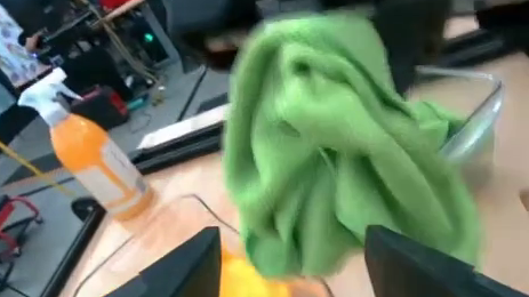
Which way and how far, on each of its three axes, should the hand travel to reach the cloth at column 347, row 169? (in centimetres) Round it. Don't use digits. -> right by two centimetres; up by two centimetres; forward by two centimetres
